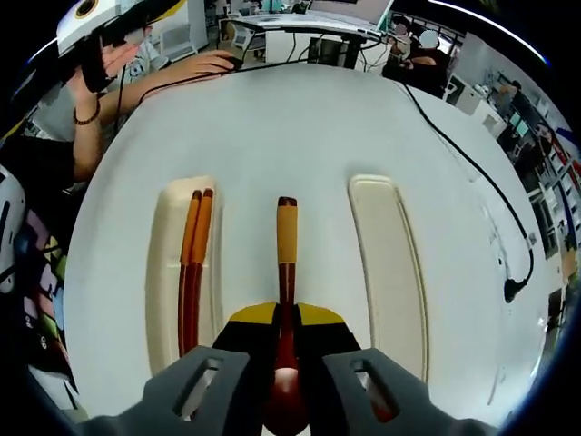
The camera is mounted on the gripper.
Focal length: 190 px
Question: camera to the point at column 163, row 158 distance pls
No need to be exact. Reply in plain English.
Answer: Looks like 18 centimetres.

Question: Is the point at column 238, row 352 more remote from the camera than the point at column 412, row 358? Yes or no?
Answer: No

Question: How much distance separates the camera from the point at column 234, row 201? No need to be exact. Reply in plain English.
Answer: Maybe 16 centimetres.

